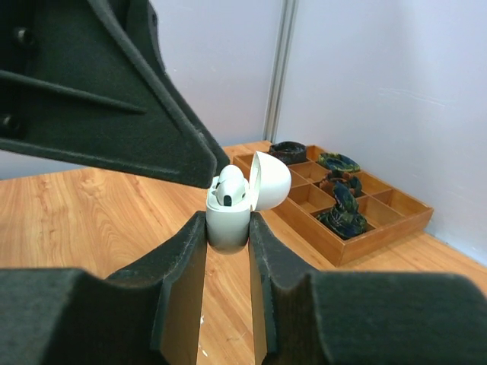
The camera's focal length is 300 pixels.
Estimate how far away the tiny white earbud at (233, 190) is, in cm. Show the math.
Physical size ≈ 1.2 cm
Edge pixels: (216, 192), (244, 190)
Apparent size = √((244 − 216)² + (192 − 190)²) = 28 px
Distance = focal length × physical size / apparent size = 300 × 1.2 / 28 = 12.9 cm
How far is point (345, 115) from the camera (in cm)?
73.3
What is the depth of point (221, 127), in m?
0.88
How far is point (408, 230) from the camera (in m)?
0.56
